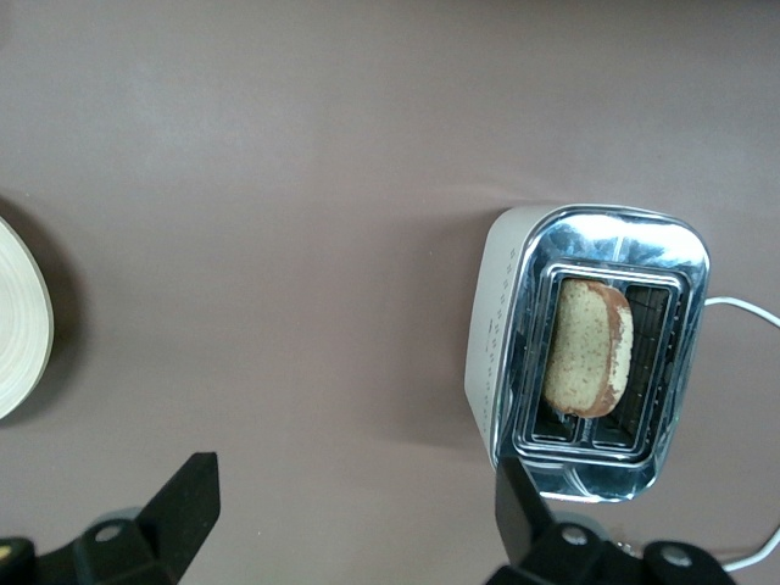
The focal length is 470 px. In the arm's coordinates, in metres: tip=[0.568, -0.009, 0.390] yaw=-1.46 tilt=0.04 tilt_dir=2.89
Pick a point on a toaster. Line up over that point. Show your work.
Toaster: pixel (648, 255)
Going straight down, the gripper lands at: (385, 293)
Gap right in the image ≈ 0.208 m
Gap up in the image ≈ 0.055 m
Image right, in the arm's axes = (cos(yaw), sin(yaw)) = (cos(-1.46), sin(-1.46)) = (0.111, -0.994)
Image up, in the arm's axes = (-sin(yaw), cos(yaw)) = (0.994, 0.111)
Move = gap right * image right + gap up * image up = 0.208 * (0.111, -0.994) + 0.055 * (0.994, 0.111) = (0.078, -0.201) m
Target = tip + move = (0.568, -0.009) + (0.078, -0.201) = (0.646, -0.210) m
Length of the move = sqrt(0.078^2 + (-0.201)^2) = 0.216 m
Lined up before moving (within 0.02 m)? 0.216 >= 0.02, so no
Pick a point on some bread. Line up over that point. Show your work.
Bread: pixel (586, 377)
Going straight down, the gripper lands at: (385, 293)
Gap right in the image ≈ 0.154 m
Gap up in the image ≈ -0.032 m
Image right, in the arm's axes = (cos(yaw), sin(yaw)) = (cos(-1.46), sin(-1.46)) = (0.111, -0.994)
Image up, in the arm's axes = (-sin(yaw), cos(yaw)) = (0.994, 0.111)
Move = gap right * image right + gap up * image up = 0.154 * (0.111, -0.994) + (-0.032) * (0.994, 0.111) = (-0.015, -0.157) m
Target = tip + move = (0.568, -0.009) + (-0.015, -0.157) = (0.553, -0.166) m
Length of the move = sqrt((-0.015)^2 + (-0.157)^2) = 0.158 m
Lined up before moving (within 0.02 m)? 0.158 >= 0.02, so no
